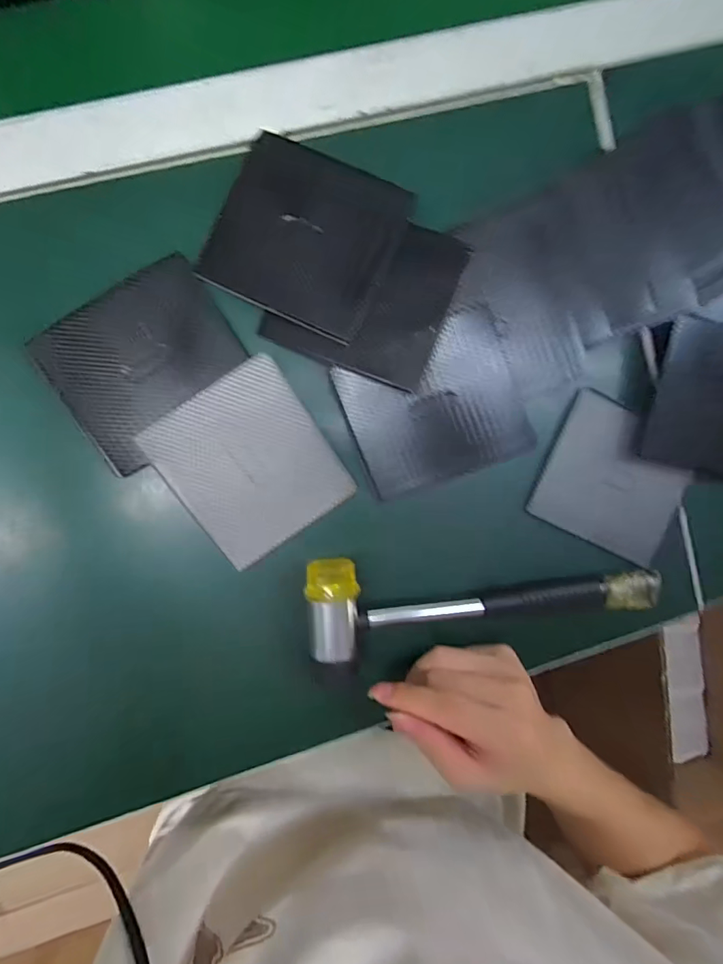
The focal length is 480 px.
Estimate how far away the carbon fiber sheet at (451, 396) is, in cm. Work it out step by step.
Edge pixels: (351, 435), (512, 374)
Real span ≈ 11.5 cm
Apparent span = √((512 - 351)² + (435 - 374)²) = 172 px
Distance from the camera = focal length · real span / apparent span = 480 · 11.5 / 172 = 32.1 cm
